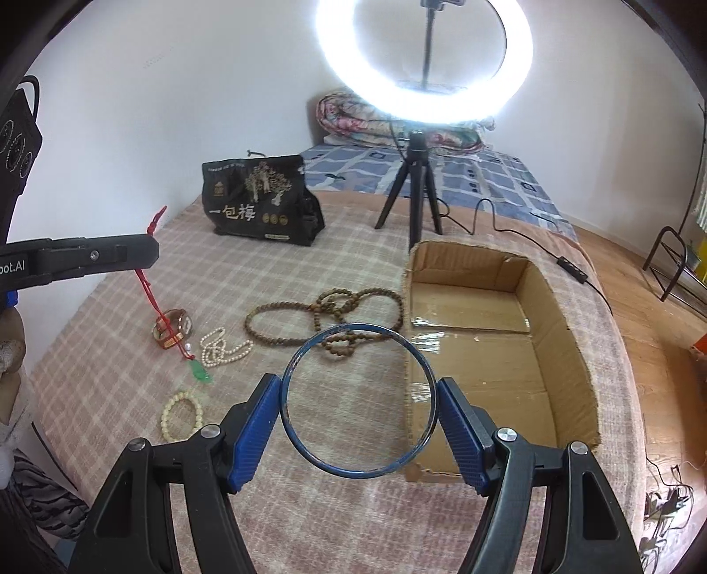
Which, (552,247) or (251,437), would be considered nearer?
(251,437)

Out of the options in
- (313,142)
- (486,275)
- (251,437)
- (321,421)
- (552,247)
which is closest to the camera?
(251,437)

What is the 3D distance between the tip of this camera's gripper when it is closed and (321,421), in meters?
0.127

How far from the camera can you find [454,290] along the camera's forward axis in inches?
13.49

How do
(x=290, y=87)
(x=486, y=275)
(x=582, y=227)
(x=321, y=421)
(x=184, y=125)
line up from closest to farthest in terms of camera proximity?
(x=321, y=421)
(x=486, y=275)
(x=184, y=125)
(x=290, y=87)
(x=582, y=227)

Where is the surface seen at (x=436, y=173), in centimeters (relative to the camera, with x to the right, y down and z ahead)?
(26.7, -43.9, 79.2)

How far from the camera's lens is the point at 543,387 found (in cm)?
23.5

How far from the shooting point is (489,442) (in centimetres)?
6.7

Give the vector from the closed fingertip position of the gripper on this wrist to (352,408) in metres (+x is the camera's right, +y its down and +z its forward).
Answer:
(-0.003, 0.058, 0.111)

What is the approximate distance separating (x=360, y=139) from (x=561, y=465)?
124.3 cm

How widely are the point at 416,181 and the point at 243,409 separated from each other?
35.8 cm

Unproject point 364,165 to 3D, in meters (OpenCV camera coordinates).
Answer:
(0.030, -0.461, 0.804)

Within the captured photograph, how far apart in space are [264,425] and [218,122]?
0.843 meters

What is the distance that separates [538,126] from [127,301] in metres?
1.882

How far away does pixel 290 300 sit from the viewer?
1.133ft

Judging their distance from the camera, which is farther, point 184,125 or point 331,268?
point 184,125

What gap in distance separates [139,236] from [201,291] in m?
0.281

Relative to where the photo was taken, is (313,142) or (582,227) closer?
(313,142)

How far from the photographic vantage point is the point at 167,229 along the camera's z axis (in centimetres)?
52.4

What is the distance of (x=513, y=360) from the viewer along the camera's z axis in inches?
10.36

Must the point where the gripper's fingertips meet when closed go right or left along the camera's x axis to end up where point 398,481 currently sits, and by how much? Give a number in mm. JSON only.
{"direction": "right", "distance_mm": 35}

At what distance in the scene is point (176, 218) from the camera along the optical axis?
561 mm

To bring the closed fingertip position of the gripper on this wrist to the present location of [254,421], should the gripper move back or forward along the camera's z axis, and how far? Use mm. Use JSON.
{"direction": "back", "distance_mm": 47}

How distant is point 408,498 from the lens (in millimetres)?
179

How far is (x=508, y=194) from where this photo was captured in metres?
0.697

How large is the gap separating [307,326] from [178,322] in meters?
0.169

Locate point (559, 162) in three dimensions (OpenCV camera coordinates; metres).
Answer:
(1.215, -0.857, 1.106)
